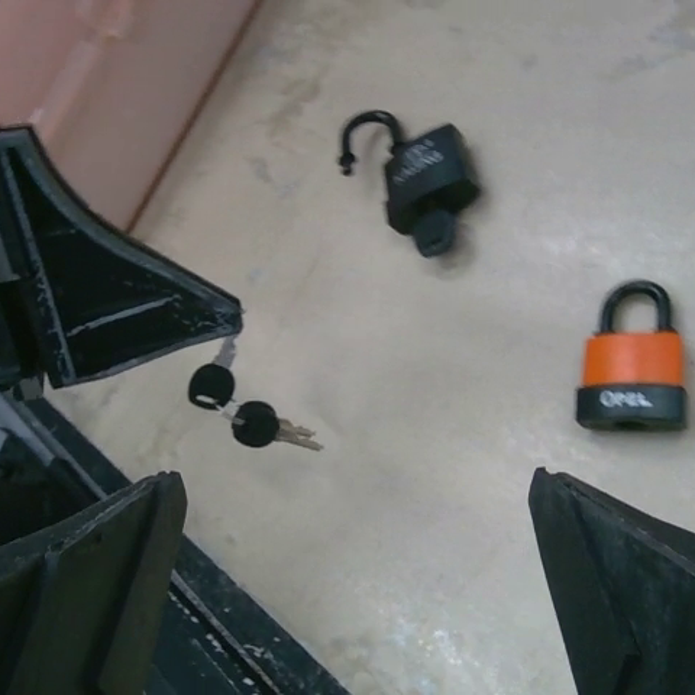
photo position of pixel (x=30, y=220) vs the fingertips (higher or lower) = higher
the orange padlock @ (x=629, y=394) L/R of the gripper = right
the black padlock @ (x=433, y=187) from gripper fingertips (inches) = 9.6
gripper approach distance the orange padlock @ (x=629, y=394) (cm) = 9.2
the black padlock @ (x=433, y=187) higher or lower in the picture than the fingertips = higher
